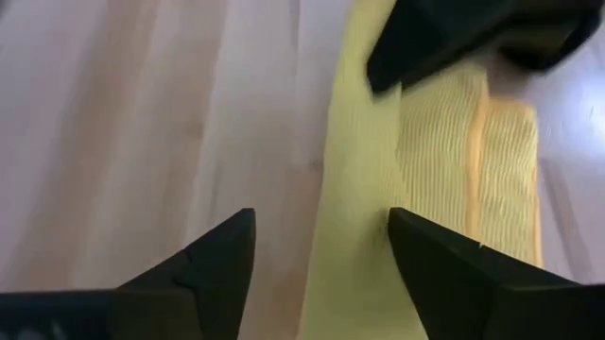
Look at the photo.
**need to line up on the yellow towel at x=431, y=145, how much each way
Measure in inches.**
The move is 2.3 in to the right and 0.4 in up.

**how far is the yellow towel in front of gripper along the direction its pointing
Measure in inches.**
2.3 in ahead.

